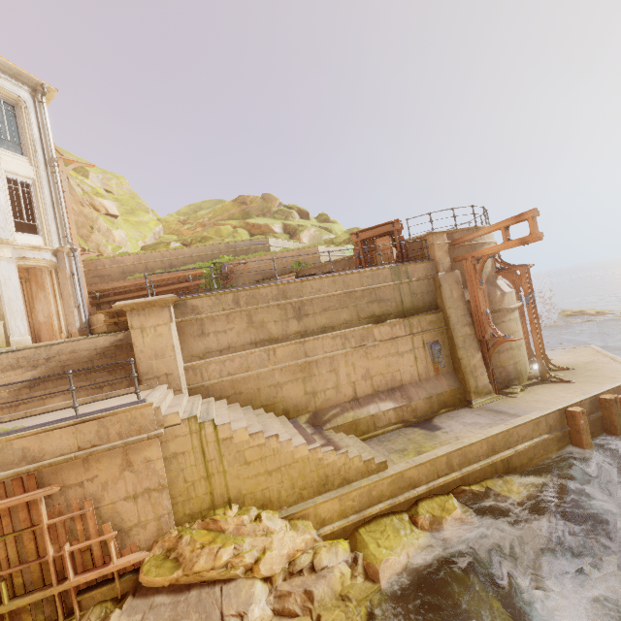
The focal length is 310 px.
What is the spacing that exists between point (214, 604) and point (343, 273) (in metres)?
9.55

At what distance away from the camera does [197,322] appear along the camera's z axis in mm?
10008

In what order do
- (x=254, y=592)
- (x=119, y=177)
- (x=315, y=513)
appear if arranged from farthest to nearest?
(x=119, y=177)
(x=315, y=513)
(x=254, y=592)

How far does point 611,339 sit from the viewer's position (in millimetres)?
27016

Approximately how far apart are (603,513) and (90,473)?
43.6 feet

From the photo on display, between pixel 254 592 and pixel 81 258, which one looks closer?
pixel 254 592

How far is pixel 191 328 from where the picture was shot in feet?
32.6

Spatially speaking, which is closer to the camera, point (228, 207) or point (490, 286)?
point (490, 286)

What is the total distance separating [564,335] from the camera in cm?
3098

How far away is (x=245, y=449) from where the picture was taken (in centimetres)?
748

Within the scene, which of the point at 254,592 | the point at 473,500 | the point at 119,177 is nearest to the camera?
the point at 254,592

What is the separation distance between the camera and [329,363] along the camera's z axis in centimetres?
1106

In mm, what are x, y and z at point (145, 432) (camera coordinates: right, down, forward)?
(-3634, 2675, 6820)

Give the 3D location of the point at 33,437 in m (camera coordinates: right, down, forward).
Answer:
(-5.56, 2.54, 6.23)

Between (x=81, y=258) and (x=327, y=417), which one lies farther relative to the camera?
(x=81, y=258)

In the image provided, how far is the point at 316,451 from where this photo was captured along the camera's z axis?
8008 millimetres

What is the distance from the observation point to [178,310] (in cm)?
986

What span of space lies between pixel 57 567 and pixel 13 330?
34.3 feet

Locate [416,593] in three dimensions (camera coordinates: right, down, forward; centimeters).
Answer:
(247, 657, 721)

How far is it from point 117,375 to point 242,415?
3947 millimetres

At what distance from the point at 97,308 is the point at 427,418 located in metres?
17.6

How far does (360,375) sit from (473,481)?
4585 millimetres

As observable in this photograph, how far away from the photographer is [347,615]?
20.6 feet
